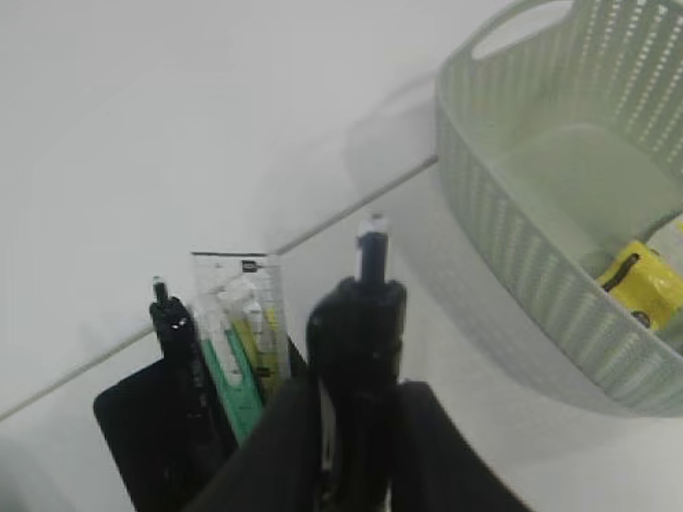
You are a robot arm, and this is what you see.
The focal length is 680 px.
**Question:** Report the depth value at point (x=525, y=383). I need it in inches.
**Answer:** Looks like 13.9 in.

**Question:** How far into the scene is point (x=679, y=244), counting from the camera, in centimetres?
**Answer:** Its depth is about 37.0 cm.

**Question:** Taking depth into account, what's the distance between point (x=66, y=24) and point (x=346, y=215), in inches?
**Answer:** About 10.7 in, straight-line.

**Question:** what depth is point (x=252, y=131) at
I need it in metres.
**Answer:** About 0.449 m from the camera.

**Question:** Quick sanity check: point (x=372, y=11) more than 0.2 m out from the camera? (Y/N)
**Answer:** Y

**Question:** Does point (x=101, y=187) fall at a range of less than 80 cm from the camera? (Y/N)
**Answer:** Y

